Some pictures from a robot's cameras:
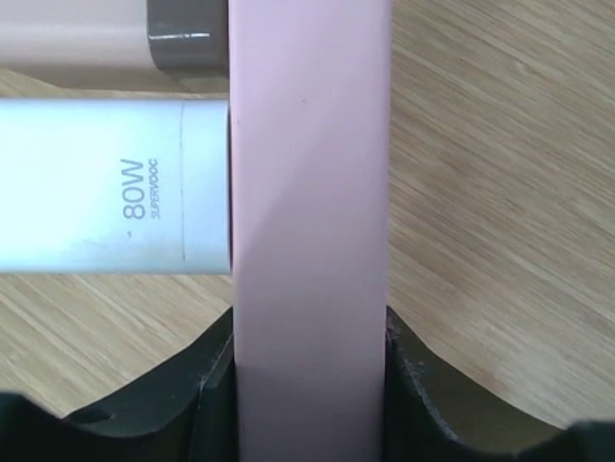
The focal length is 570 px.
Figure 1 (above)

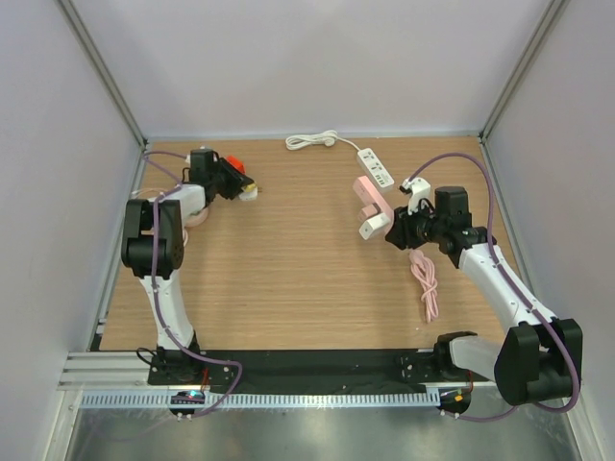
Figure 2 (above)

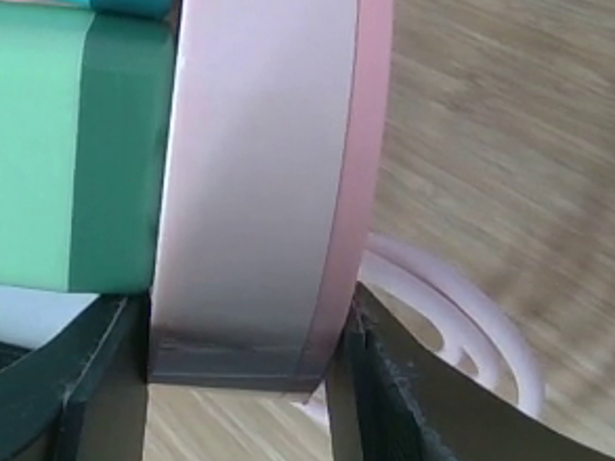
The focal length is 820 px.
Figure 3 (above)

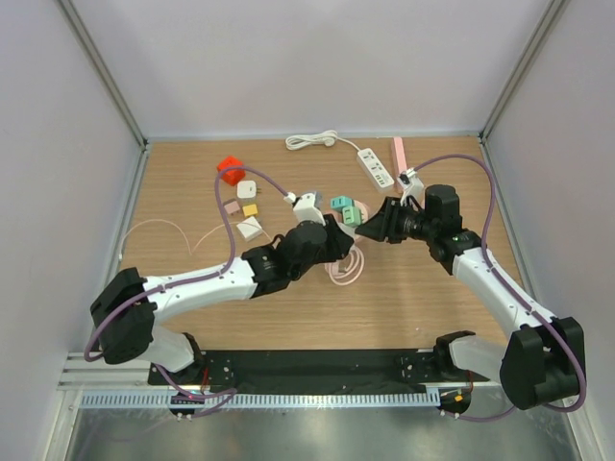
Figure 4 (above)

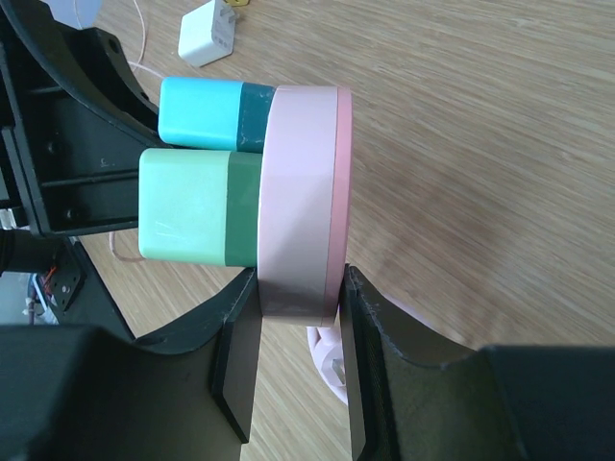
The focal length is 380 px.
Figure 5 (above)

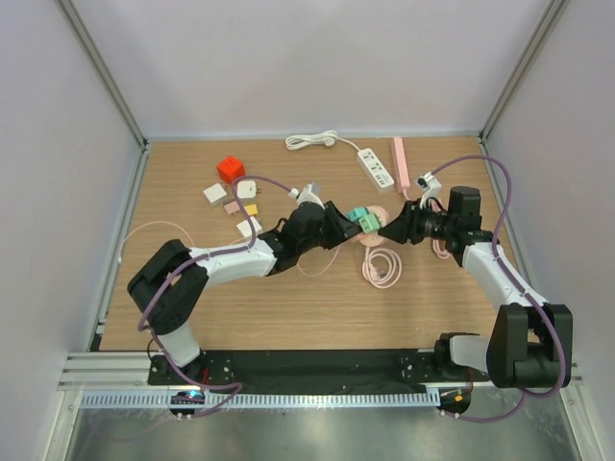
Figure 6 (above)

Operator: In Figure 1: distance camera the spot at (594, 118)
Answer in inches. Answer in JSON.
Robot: {"value_in": 9.6}
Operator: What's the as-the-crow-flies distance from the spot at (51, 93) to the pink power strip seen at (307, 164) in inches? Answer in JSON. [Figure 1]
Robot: {"value_in": 10.2}
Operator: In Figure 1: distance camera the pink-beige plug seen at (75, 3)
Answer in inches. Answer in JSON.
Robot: {"value_in": 3.7}
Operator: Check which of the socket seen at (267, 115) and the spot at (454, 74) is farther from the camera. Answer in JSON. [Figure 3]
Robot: {"value": "spot at (454, 74)"}
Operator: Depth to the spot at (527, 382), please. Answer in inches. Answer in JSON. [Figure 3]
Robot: {"value_in": 10.2}
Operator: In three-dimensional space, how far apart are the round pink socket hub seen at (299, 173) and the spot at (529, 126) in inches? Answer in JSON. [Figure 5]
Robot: {"value_in": 7.5}
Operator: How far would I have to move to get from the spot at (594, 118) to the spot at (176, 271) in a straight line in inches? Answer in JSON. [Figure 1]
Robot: {"value_in": 8.5}
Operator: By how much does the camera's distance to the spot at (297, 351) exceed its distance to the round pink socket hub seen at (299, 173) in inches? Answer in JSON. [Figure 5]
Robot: {"value_in": 7.5}
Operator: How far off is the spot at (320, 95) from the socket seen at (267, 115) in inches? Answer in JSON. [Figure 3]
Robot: {"value_in": 0.3}
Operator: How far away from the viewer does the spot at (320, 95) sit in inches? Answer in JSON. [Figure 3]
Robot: {"value_in": 4.2}
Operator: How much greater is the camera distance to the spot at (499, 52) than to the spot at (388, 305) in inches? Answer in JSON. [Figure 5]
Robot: {"value_in": 6.2}
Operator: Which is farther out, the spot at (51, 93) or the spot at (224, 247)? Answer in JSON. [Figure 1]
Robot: {"value": "spot at (51, 93)"}
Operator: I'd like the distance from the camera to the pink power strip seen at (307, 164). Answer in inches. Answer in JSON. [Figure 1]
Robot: {"value_in": 3.7}
